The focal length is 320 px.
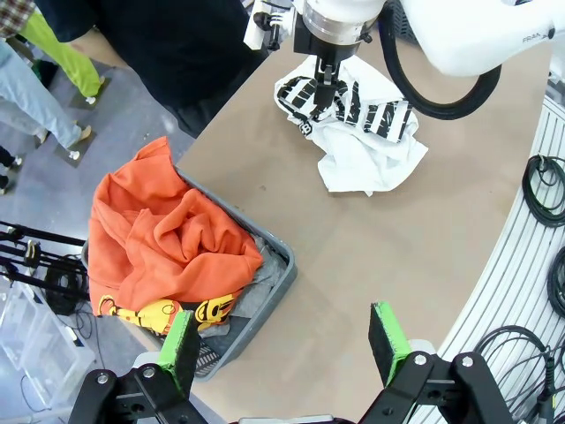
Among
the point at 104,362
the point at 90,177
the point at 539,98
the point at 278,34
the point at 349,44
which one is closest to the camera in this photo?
the point at 349,44

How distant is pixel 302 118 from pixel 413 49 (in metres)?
0.327

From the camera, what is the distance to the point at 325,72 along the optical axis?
40.2cm

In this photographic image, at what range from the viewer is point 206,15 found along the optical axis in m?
0.627

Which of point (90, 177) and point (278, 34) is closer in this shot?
point (278, 34)

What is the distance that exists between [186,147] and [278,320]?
1.399 metres

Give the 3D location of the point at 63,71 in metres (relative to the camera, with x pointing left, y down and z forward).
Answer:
(2.029, -1.308, 2.256)

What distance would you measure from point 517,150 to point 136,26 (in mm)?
831

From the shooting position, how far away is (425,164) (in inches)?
20.91

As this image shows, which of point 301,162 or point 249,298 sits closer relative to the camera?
point 249,298

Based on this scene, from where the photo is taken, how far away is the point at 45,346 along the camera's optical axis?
1.487m

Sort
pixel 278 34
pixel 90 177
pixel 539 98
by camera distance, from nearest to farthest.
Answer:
pixel 278 34 → pixel 539 98 → pixel 90 177

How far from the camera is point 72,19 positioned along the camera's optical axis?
0.450m

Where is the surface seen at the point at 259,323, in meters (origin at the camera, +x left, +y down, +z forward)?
(0.034, 0.170, 0.471)

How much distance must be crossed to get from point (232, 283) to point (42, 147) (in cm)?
249.3

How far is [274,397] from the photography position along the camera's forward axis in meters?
0.466

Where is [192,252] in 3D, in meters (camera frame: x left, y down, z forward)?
(0.120, 0.052, 0.415)

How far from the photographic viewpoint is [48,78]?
88.31 inches

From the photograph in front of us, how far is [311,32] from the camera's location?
0.335 metres

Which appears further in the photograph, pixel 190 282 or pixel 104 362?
pixel 104 362

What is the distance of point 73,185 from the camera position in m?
1.796

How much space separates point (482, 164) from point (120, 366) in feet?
5.817

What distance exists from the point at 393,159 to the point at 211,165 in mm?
340
